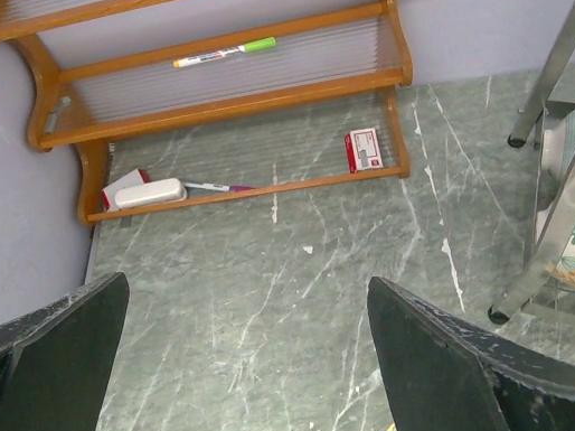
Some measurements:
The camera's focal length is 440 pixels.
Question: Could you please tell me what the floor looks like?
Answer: Grey-green with pale, marble-like veins

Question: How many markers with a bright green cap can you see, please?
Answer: Just one

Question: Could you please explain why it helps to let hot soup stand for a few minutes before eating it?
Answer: Letting it stand cools it down, so it is less likely to burn your mouth.

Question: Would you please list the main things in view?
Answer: There is a wooden shelf unit holding markers, red and white boxes and a white rounded object, with part of a metal frame on the right and two dark gripper fingers in front.

Question: Find the true width of the small red-white box at column 364, row 149. Give it in centimetres. Answer in a sentence.
Answer: Width-wise, the small red-white box at column 364, row 149 comes in at 4.6 cm.

